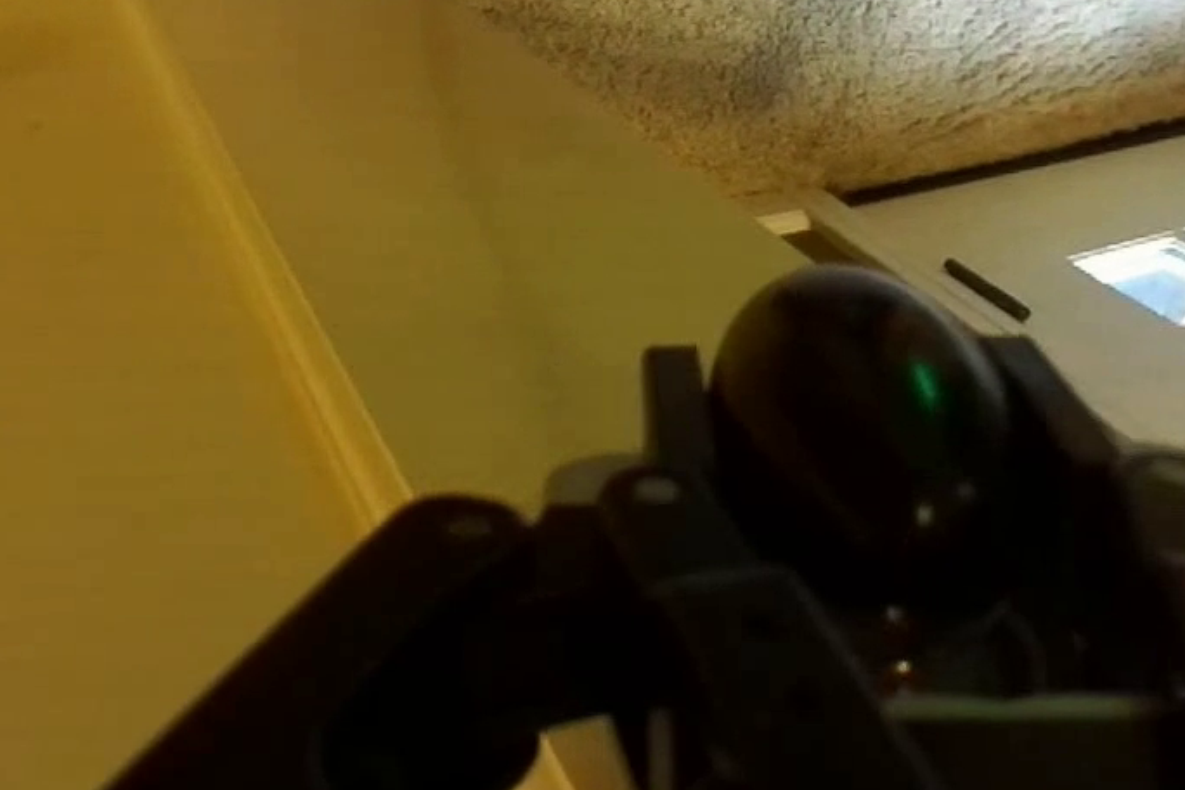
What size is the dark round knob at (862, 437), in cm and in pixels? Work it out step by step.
Real size ≈ 4.0 cm
Opposite edges: (854, 598), (872, 271)
Size in the image = √((872 − 854)² + (598 − 271)²) = 327 px
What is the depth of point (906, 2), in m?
1.280
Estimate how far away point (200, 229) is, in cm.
38.1
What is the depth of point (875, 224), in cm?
129.7
